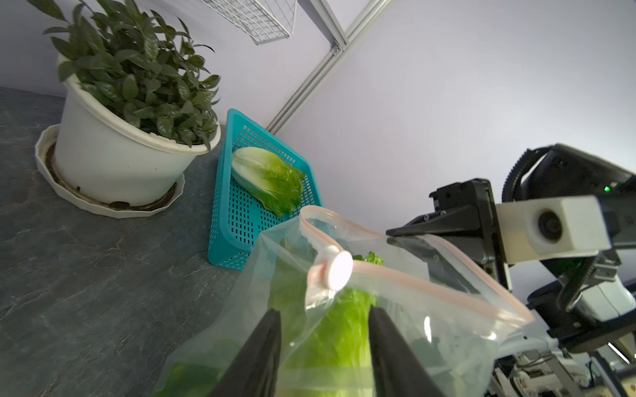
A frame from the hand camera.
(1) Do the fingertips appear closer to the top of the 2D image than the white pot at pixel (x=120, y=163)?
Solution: No.
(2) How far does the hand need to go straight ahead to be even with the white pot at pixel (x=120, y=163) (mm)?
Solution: Only counting the approach direction, the white pot at pixel (x=120, y=163) is forward of the fingertip plane by 184 millimetres.
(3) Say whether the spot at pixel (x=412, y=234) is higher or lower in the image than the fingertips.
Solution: The spot at pixel (x=412, y=234) is higher in the image.
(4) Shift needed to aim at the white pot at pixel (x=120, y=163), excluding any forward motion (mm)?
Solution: To face the white pot at pixel (x=120, y=163) head-on, the hand should translate 232 millimetres to the left and 3 millimetres up.
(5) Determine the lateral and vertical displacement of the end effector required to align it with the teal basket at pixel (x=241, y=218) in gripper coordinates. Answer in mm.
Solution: Aligning the claw with the teal basket at pixel (x=241, y=218) in the gripper frame takes 167 millimetres to the left and 166 millimetres down.
